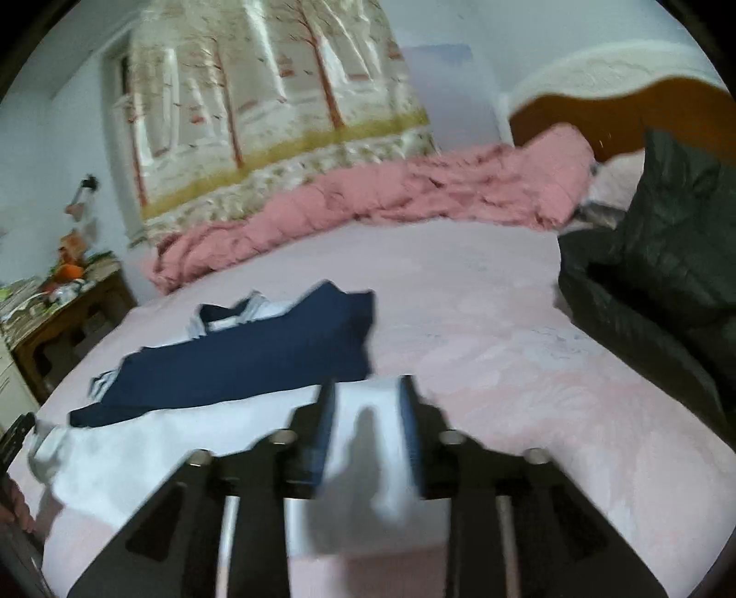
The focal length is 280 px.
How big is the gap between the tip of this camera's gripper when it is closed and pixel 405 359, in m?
0.15

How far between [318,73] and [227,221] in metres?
0.82

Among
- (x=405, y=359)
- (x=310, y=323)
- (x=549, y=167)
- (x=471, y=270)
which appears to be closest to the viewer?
(x=405, y=359)

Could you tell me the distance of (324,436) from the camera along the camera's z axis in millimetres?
89

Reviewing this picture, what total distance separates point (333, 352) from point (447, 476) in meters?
0.22

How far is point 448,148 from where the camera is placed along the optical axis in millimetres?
1219

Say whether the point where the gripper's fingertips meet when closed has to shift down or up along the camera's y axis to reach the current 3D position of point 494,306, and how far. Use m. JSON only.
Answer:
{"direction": "up", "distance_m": 0.039}

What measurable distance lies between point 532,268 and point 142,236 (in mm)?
1829

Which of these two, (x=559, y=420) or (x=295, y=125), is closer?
(x=559, y=420)

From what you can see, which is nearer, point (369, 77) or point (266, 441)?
point (266, 441)

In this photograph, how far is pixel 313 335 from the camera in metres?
0.30

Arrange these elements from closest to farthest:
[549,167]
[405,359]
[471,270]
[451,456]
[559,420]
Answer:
[451,456] → [559,420] → [405,359] → [471,270] → [549,167]

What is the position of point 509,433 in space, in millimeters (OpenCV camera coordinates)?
(97, 85, 161)

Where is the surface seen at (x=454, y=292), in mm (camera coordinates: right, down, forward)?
(120, -22, 370)

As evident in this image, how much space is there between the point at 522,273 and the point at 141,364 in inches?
25.72

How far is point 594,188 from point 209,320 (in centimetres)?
81.2

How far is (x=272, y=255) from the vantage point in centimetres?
91.4

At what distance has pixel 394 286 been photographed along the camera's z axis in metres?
0.44

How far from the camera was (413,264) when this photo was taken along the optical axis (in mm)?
501

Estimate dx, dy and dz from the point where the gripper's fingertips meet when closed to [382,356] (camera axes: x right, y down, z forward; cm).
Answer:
(1.6, 1.4, 16.2)

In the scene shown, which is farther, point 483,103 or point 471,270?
point 483,103

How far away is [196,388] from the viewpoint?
11.35 inches

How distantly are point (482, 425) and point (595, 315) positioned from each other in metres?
0.15

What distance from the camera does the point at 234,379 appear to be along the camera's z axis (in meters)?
0.28

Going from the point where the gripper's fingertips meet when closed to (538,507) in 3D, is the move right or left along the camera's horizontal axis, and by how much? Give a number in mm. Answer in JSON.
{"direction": "right", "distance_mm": 41}

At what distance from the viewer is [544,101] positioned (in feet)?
2.48

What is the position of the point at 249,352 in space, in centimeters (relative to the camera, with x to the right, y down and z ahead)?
(-14.0, 5.2, 31.4)
